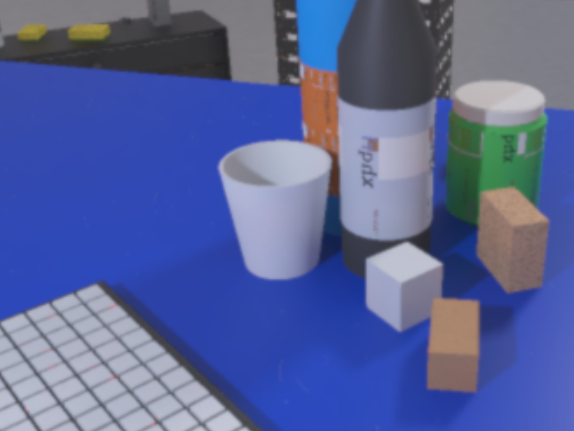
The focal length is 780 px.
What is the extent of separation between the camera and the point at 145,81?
3.673ft

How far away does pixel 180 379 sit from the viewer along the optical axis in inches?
20.65

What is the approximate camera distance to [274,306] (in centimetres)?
61.9

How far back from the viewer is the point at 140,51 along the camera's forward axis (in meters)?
2.410

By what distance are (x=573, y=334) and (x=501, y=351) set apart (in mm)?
59

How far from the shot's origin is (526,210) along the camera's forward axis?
602 millimetres

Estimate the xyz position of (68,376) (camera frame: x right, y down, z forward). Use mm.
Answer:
(-143, 106, 536)

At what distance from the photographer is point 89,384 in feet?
1.729

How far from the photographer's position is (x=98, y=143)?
92.7cm

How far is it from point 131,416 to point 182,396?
32 millimetres

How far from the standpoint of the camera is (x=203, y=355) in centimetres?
57.2

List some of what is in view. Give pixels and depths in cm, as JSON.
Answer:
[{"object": "box", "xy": [512, 239], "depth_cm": 58.7}, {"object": "cup", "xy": [278, 212], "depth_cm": 61.0}]

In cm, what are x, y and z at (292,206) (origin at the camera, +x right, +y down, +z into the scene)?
(0.4, -0.7, 60.9)
